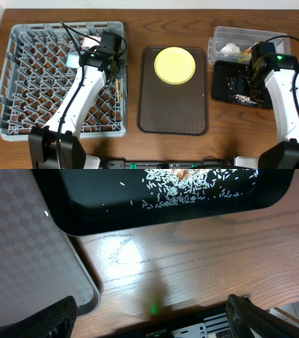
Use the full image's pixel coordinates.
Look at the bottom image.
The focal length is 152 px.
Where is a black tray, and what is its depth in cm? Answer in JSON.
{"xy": [93, 211], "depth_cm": 20.4}
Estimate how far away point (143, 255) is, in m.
0.245
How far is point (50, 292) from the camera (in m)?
0.261
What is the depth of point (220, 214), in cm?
18.1
